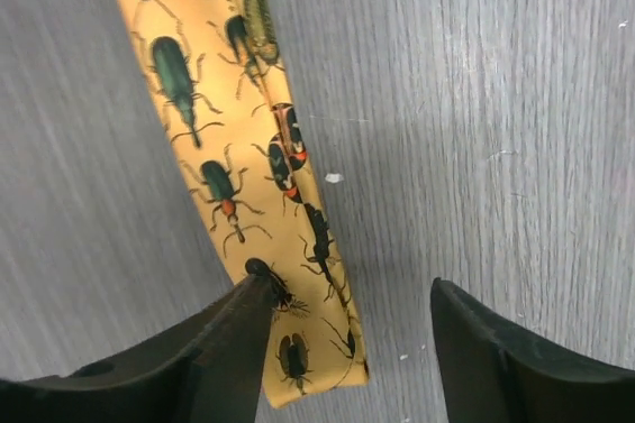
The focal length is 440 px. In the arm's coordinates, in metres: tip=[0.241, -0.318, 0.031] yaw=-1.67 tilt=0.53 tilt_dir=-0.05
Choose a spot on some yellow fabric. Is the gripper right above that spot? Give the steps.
Yellow fabric: pixel (196, 17)
Where the gripper would land: (350, 287)
Offset right in the image ≈ -0.040 m
Offset up in the image ≈ 0.082 m
Image right, in the arm's axes = (cos(yaw), sin(yaw)) = (cos(-1.67), sin(-1.67)) = (-0.099, -0.995)
Image up, in the arm's axes = (-sin(yaw), cos(yaw)) = (0.995, -0.099)
Move = offset right × image right + offset up × image up = -0.040 × (-0.099, -0.995) + 0.082 × (0.995, -0.099) = (0.086, 0.032) m
Target = tip + move = (0.241, -0.318) + (0.086, 0.032) = (0.327, -0.286) m
Distance to move = √(0.086² + 0.032²) = 0.092 m
Lined up (within 0.02 m)? 0.092 ≥ 0.02, so no
